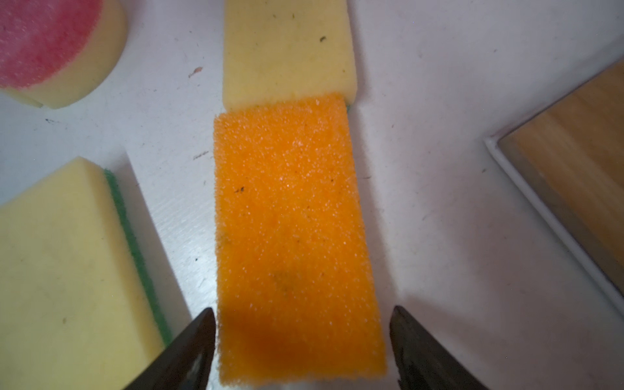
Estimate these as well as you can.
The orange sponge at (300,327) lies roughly 0.3 inches from the fingertips.
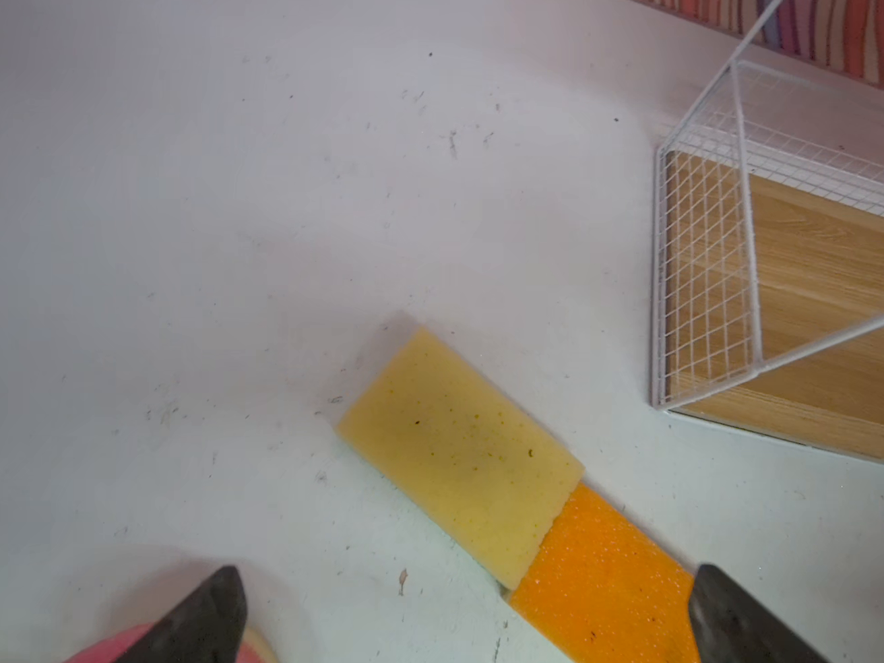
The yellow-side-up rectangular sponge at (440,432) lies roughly 5.4 inches from the fingertips.
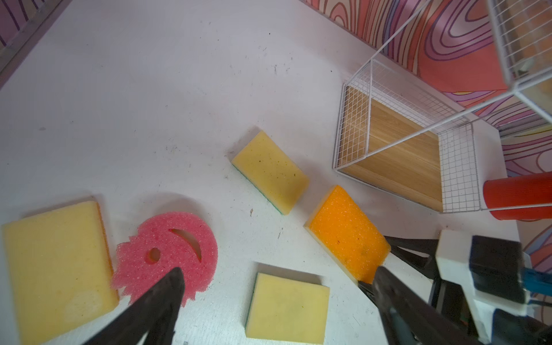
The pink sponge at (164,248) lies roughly 6.9 inches from the fingertips.
